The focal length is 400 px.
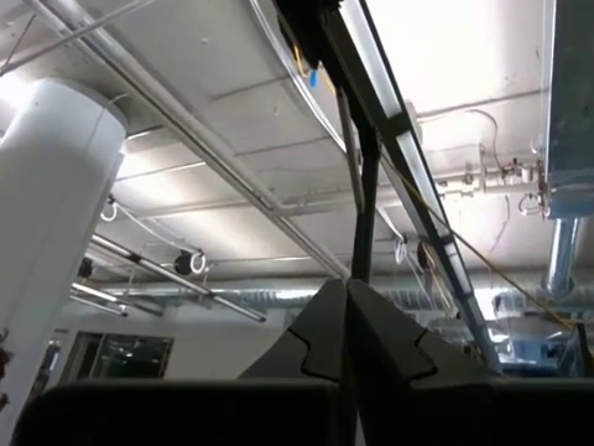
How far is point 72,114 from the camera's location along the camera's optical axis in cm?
304.1

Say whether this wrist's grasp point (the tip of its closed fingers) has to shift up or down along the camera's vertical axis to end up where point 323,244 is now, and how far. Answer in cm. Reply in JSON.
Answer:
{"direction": "down", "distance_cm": 23.1}

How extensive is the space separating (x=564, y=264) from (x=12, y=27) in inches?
186.31

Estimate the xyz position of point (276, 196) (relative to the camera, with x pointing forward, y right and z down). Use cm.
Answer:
(392.3, -19.4, -25.7)

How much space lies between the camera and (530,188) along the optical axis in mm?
2977

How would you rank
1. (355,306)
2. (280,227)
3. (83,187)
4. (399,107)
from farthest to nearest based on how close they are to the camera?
1. (280,227)
2. (83,187)
3. (399,107)
4. (355,306)

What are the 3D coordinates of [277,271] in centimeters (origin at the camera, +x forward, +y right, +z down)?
(560.7, -26.1, 68.1)

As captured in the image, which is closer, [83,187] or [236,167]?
[83,187]

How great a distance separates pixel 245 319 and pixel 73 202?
3.842 metres

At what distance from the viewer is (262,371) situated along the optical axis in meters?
0.061

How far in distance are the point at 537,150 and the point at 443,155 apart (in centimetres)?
64.7

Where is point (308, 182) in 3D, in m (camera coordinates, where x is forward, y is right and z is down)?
(3.695, 0.111, -0.367)

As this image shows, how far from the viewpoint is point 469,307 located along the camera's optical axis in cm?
384.1

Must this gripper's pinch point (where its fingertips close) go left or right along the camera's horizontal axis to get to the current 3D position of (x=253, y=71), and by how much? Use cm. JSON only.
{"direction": "left", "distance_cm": 29.9}

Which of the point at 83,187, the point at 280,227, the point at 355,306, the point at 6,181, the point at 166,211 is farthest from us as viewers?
the point at 166,211

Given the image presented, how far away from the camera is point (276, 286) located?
5644 millimetres

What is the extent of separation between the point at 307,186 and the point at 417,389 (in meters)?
3.699

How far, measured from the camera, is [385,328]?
7.4cm

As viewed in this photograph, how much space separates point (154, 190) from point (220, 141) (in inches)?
50.93

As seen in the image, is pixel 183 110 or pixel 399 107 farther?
pixel 183 110

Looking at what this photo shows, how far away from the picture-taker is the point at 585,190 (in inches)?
103.61

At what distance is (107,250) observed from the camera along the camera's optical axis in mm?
5064

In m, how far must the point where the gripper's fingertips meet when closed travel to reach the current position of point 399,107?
1.691

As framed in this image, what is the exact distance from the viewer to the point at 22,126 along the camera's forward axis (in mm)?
2947

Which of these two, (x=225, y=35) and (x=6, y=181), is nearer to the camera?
(x=225, y=35)

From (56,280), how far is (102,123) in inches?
49.12

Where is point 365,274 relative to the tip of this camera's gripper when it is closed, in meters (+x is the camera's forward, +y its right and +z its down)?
(0.828, 0.147, 0.101)
